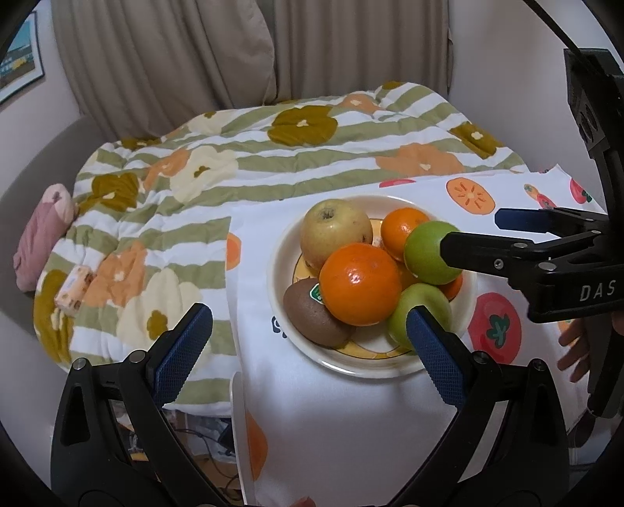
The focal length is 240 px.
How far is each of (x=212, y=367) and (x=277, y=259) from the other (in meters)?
0.36

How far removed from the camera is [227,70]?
0.85m

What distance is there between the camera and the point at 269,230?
29.4cm

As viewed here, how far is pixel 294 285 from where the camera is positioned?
19.3cm

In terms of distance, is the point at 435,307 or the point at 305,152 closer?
the point at 435,307

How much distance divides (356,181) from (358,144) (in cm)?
19.1

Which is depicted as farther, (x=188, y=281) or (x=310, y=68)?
(x=310, y=68)

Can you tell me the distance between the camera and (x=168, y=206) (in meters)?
0.65

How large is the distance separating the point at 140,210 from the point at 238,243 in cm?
59.3

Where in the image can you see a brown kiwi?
(312, 318)

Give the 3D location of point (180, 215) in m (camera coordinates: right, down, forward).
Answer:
(-0.378, -0.069, 0.625)

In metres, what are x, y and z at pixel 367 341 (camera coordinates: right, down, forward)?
(0.049, 0.088, 0.190)

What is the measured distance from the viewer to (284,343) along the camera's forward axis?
0.20m

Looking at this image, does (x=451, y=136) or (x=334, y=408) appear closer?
(x=334, y=408)

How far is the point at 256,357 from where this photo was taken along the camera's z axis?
0.626ft

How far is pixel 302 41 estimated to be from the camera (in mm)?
871

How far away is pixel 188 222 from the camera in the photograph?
0.60 metres

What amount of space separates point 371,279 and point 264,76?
1.06 metres
